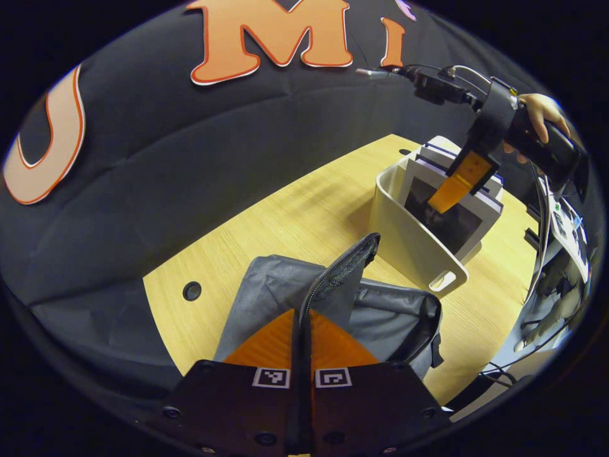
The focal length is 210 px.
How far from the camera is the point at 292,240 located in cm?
49.3

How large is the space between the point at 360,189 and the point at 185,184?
0.470 metres

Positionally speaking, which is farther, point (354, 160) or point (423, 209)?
point (354, 160)

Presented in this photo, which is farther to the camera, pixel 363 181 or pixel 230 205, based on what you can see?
pixel 363 181

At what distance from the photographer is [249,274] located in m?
0.395

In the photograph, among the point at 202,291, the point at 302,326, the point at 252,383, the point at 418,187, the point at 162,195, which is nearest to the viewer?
the point at 252,383

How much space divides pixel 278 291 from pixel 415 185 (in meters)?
0.325

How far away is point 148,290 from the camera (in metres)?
0.425

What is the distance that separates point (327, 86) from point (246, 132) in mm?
241

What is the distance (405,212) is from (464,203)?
10.0 centimetres

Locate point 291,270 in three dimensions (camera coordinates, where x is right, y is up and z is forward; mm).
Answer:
(-26, -94, 395)

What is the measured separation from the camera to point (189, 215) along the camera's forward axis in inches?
16.84

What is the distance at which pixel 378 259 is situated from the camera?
0.436 meters

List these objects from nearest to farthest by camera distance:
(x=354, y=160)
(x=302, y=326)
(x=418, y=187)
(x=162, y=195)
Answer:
(x=302, y=326) < (x=418, y=187) < (x=162, y=195) < (x=354, y=160)

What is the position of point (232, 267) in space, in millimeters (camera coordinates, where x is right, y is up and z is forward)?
(-173, -106, 457)

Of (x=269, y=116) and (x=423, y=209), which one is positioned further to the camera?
(x=269, y=116)

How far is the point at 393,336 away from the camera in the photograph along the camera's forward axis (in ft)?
0.994

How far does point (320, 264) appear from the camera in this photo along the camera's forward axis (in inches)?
17.42

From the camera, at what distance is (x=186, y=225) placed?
17.38 inches

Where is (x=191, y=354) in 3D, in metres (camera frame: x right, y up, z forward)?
(-0.244, -0.313, 0.311)

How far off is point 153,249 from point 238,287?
0.831 feet

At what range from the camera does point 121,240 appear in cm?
31.4

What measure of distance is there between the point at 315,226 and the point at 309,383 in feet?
1.515
